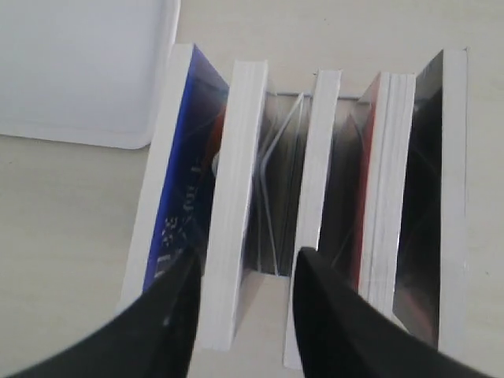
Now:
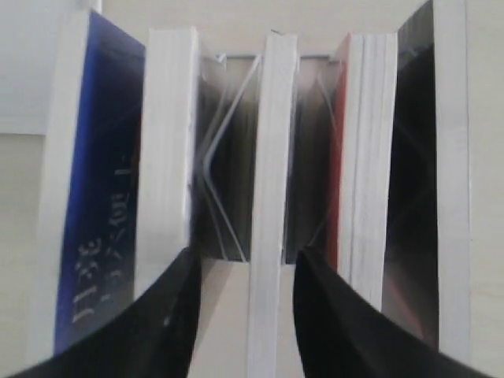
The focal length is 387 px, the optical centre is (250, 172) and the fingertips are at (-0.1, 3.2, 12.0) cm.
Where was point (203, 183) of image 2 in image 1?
[258, 185]
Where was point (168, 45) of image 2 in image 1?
[246, 74]
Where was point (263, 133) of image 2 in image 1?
[310, 150]
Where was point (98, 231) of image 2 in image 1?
[177, 211]
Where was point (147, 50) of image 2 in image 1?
[232, 76]
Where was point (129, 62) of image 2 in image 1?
[209, 88]
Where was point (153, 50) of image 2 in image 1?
[235, 77]
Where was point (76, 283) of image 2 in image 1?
[160, 247]
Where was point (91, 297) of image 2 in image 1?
[166, 262]
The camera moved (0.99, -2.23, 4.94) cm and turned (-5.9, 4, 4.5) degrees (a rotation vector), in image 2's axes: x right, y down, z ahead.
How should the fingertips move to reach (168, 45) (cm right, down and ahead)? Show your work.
In image 1: (246, 74)
Lens distortion: small
Corrected for the turn = (246, 74) rotated by (5.9, -4, -4.5) degrees = (209, 32)
Parallax in x = 209 - 168 = 41 px
Pixels from centre = 209 - 250 = -41 px
Depth = (focal length * move right - pixels from centre * move ahead) / parallax = (387 * 0.99 - (-41) * 4.94) / 41 = (383.13 - (-202.54)) / 41 = 585.67 / 41 = 14.3 cm
Right of the camera = (x - centre x) * depth / focal length = (168 - 250) * 14.3 / 387 = -3.0 cm
Down from the camera = (y - centre y) * depth / focal length = (45 - 172) * 14.3 / 387 = -4.7 cm
From the fingertips = (right, down, depth) - fingertips = (-3.0, -4.7, 14.3) - (-0.1, 3.2, 12.0) = (-2.9, -7.9, 2.3) cm
Is that point where the fingertips would close? no
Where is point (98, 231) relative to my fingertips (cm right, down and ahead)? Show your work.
In image 1: (177, 211)
Lens distortion: small
Corrected for the turn = (177, 211) rotated by (5.9, -4, -4.5) degrees = (151, 178)
Parallax in x = 151 - 98 = 53 px
Pixels from centre = 151 - 250 = -99 px
Depth = (focal length * move right - pixels from centre * move ahead) / parallax = (387 * 0.99 - (-99) * 4.94) / 53 = (383.13 - (-489.06)) / 53 = 872.19 / 53 = 16.5 cm
Right of the camera = (x - centre x) * depth / focal length = (98 - 250) * 16.5 / 387 = -6.5 cm
Down from the camera = (y - centre y) * depth / focal length = (231 - 172) * 16.5 / 387 = 2.5 cm
From the fingertips = (right, down, depth) - fingertips = (-6.5, 2.5, 16.5) - (-0.1, 3.2, 12.0) = (-6.4, -0.7, 4.5) cm
Is that point where the fingertips would close? no
